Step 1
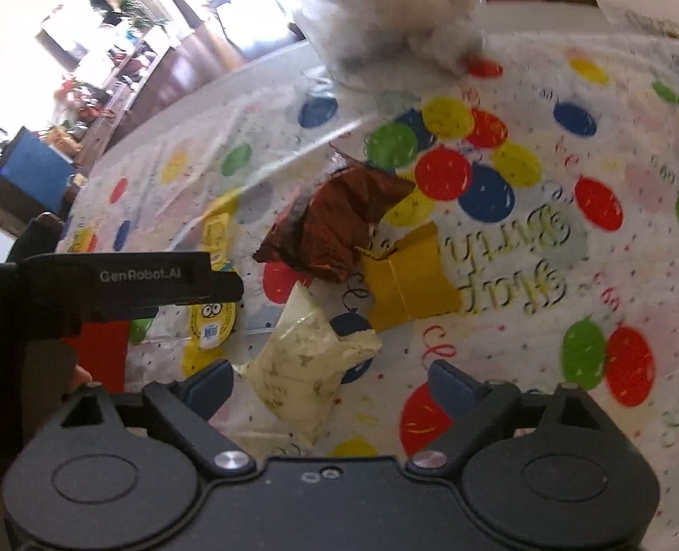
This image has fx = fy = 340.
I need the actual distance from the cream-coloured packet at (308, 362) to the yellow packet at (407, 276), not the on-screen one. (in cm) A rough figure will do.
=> Roughly 7 centimeters.
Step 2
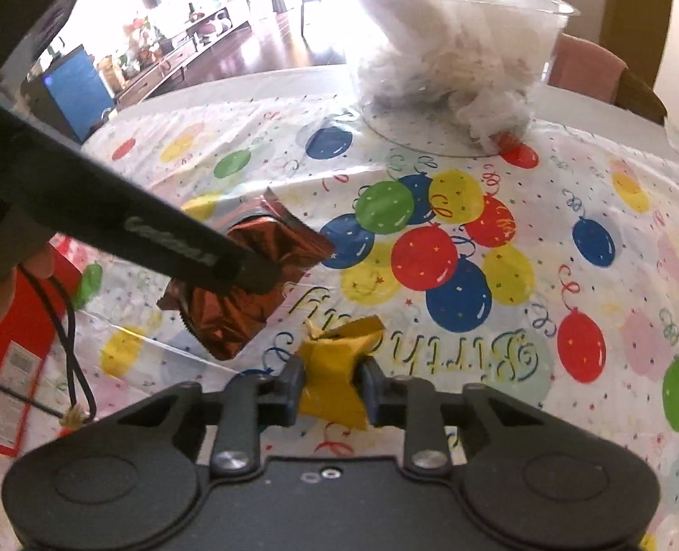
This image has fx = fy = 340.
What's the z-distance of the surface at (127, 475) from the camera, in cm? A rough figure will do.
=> Roughly 4 centimeters from the viewpoint.
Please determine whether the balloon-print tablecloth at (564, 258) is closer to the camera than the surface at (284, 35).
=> Yes.
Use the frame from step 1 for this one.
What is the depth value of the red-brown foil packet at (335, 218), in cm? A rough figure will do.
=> Close to 20 centimeters.
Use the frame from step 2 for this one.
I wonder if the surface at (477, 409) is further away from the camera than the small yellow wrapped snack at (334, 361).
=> No.
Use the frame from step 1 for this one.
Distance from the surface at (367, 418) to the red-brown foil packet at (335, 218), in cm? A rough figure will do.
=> Close to 12 centimeters.
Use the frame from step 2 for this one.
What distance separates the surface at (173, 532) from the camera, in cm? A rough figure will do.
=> Roughly 3 centimeters from the viewpoint.
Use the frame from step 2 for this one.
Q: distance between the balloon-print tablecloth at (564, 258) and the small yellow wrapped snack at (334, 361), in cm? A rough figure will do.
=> Somewhere around 18 centimeters.
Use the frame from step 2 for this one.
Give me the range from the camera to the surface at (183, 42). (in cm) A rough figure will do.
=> The surface at (183, 42) sits about 231 centimeters away.
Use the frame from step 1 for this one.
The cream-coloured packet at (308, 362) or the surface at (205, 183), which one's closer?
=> Looks like the cream-coloured packet at (308, 362).
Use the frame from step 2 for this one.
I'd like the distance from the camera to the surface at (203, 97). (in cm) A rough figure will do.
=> Its depth is about 42 centimeters.
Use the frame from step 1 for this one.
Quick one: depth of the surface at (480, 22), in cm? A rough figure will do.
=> It's roughly 31 centimeters from the lens.
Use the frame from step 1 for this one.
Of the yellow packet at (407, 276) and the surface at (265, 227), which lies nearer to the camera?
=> Going with the yellow packet at (407, 276).
